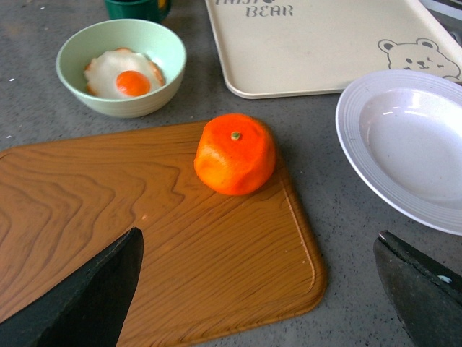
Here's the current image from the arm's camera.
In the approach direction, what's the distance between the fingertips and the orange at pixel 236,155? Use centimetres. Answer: 13.3 cm.
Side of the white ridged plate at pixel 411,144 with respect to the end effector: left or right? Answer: Right.
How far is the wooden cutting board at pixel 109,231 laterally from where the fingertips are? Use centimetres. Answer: Left 11.3 cm.
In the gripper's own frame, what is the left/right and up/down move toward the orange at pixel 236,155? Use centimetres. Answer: Left 0.4 cm, then down 3.1 cm.
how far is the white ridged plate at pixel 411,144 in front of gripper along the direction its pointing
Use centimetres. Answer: 22.6 cm.
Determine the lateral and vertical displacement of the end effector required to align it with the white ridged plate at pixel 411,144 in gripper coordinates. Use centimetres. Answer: Right 20.0 cm, then down 6.2 cm.
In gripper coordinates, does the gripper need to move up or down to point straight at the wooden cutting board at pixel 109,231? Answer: Down.
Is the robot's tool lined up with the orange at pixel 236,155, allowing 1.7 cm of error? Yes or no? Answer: No.
